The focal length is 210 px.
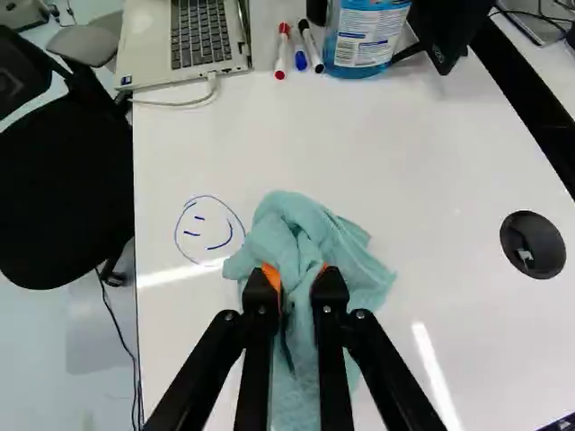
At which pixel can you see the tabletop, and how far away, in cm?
(404, 153), 31.0 cm

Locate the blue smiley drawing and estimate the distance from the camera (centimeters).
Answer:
(211, 232), 27.6 centimeters

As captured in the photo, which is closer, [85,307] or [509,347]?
[509,347]

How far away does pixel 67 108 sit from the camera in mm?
595

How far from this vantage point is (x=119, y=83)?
34.0cm

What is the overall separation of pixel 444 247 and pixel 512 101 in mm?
337

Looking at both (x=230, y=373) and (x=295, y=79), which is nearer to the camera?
(x=230, y=373)

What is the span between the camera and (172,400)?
8.4 cm

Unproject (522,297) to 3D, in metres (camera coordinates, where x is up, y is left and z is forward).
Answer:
(-0.088, -0.272, 0.248)

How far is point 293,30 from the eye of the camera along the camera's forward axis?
377mm

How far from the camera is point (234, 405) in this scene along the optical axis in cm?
21.4

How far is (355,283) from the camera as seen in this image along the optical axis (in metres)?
0.18

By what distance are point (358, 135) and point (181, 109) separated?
279 mm

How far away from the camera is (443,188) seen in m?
0.29

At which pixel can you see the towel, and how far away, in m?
(314, 220), 0.156 m

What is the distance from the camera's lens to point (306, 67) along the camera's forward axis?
36.2 cm

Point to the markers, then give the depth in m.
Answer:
(298, 49), 0.362 m

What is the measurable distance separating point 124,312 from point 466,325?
1.25 metres

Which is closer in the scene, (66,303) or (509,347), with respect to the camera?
(509,347)

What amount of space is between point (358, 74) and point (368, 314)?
0.37m

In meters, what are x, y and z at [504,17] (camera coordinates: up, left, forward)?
(0.404, -0.411, 0.391)
